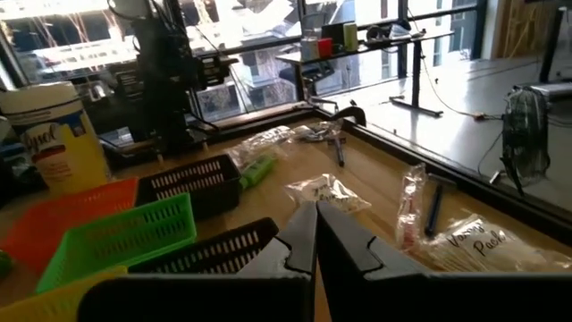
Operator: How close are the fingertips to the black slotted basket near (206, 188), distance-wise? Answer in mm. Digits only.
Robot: 334
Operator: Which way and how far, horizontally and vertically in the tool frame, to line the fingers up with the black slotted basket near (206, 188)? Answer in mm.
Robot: 134 to the left and 126 down
